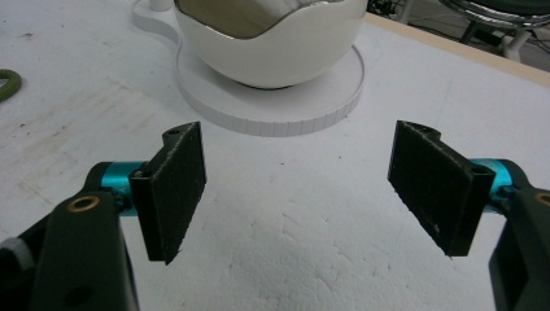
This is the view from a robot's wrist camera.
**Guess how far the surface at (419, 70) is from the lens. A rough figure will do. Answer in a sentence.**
The surface at (419, 70) sits about 28cm away.

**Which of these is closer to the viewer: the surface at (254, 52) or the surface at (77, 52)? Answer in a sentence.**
The surface at (254, 52) sits closer.

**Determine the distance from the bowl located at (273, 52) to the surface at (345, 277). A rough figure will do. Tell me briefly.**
About 13cm, straight-line.

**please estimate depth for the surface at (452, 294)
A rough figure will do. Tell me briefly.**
Somewhere near 15cm.

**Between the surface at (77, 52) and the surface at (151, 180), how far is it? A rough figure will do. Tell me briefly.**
Approximately 26cm.

